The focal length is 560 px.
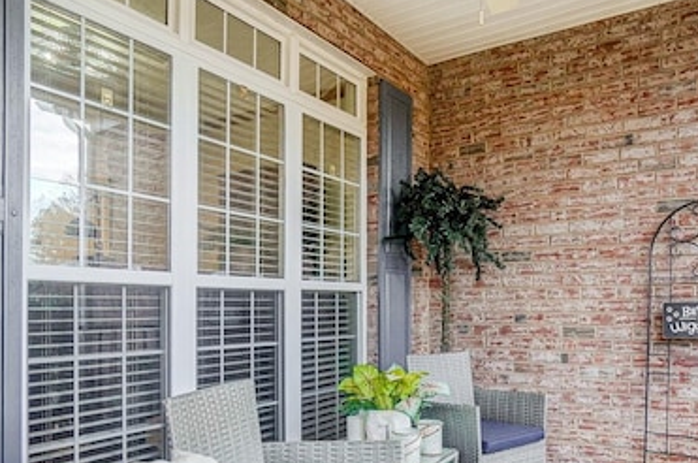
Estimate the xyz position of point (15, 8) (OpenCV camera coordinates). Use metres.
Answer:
(-1.24, -0.83, 2.41)

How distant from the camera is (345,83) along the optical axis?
4.34 m

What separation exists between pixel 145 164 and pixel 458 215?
2.20m

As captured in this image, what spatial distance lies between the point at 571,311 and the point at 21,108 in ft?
11.5

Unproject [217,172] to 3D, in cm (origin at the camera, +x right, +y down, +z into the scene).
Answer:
(-71, -31, 330)

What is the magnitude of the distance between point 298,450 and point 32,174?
62.8 inches

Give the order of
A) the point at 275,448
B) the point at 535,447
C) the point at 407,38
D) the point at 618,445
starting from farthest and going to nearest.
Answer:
the point at 407,38, the point at 618,445, the point at 535,447, the point at 275,448

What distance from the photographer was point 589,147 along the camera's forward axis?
410 cm

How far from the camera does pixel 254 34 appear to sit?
11.9ft

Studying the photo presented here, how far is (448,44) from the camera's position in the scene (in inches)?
185

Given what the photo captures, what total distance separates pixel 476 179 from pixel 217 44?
2.30 meters

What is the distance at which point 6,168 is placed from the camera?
233 centimetres

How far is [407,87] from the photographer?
4811 mm

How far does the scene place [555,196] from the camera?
4209 mm

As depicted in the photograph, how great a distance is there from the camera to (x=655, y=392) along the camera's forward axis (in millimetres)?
3594

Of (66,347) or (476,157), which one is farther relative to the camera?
(476,157)

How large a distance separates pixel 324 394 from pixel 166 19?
2.44 m

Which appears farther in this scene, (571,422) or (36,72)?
(571,422)

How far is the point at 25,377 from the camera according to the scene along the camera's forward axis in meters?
2.36

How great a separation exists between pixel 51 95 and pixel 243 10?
4.32 feet

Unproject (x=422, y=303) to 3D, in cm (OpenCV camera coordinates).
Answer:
(65, 64, 478)

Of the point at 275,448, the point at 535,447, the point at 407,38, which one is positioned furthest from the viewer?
the point at 407,38

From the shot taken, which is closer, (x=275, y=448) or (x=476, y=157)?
(x=275, y=448)
